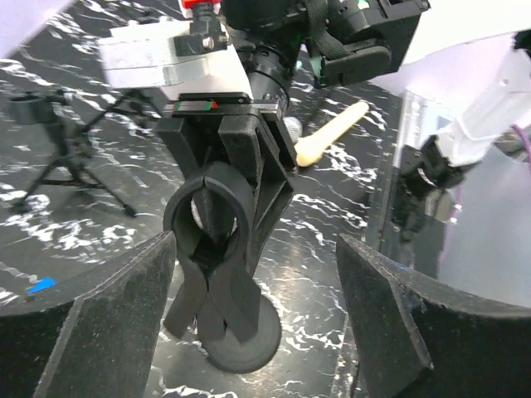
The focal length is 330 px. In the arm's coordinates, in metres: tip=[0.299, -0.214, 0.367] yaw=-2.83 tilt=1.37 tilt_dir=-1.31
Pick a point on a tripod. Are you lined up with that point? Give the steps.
Tripod: at (31, 108)
Where the gripper would land if lowered vertically: (238, 265)
Gap right in the image ≈ -0.187 m
Gap up in the image ≈ 0.166 m
Image right, in the arm's axes = (cos(yaw), sin(yaw)) = (cos(-2.83), sin(-2.83)) = (-0.952, -0.307)
Image up, in the arm's axes = (-sin(yaw), cos(yaw)) = (0.307, -0.952)
Move = gap right × image right + gap up × image up = -0.187 × (-0.952, -0.307) + 0.166 × (0.307, -0.952) = (0.229, -0.101) m
Goal = tip + move = (0.299, -0.214) + (0.229, -0.101) = (0.528, -0.315) m
Distance to move = √(0.229² + (-0.101)²) = 0.250 m
Lined up (within 0.02 m)? 0.250 ≥ 0.02, so no
